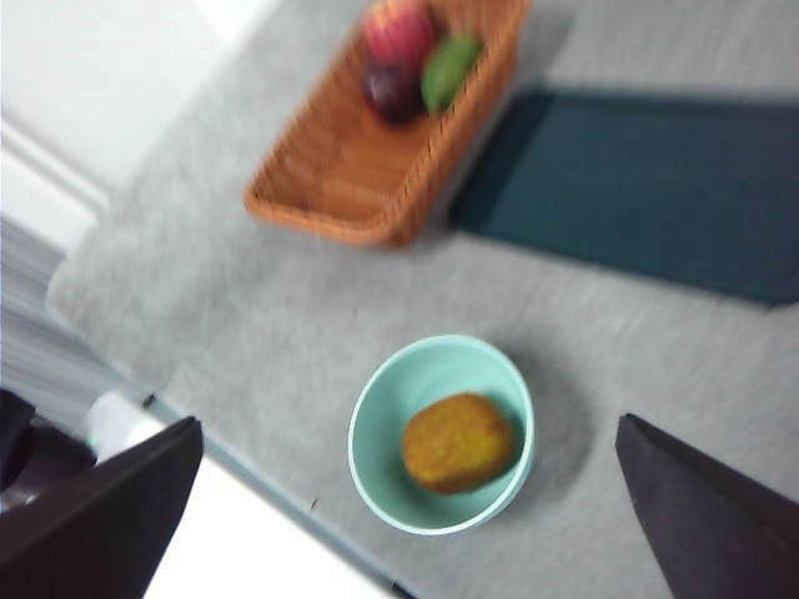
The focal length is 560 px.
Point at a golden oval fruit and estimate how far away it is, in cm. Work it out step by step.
Position in the image: (458, 439)
Edge pixels: (406, 470), (505, 420)
Span in the image = √((505 - 406)² + (470 - 420)²) = 111 px
True span ≈ 6.9 cm
Depth = focal length · true span / span in the image = 560 · 6.9 / 111 = 34.8 cm
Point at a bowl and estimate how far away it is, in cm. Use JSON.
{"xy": [376, 456], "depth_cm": 36.6}
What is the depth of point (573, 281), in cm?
40.3
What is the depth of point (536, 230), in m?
0.43
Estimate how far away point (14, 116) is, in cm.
121.9
